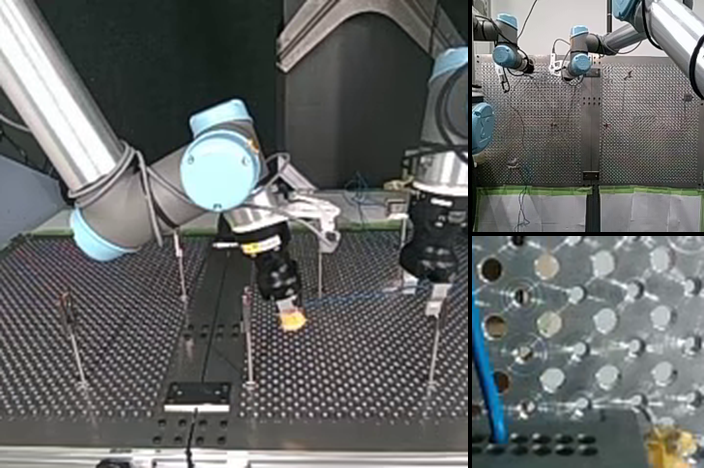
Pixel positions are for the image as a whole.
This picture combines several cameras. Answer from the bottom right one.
Q: What's the distance from my viewpoint to the dark connector seen at (x=514, y=462)?
1: 187 mm
2: 116 mm
A: 2
Q: depth from camera for pixel (x=656, y=333)
1: 261 mm
2: 549 mm
A: 1
Q: Distance of pixel (x=599, y=394) from the lens?
1: 566 mm
2: 262 mm
A: 2
Q: how far away is pixel (x=509, y=266) from the camera in this shot
1: 362 mm
2: 179 mm
3: 514 mm
4: 254 mm
A: 4
Q: What distance separates pixel (x=494, y=336) from the camera?
1: 423 mm
2: 258 mm
3: 693 mm
A: 2
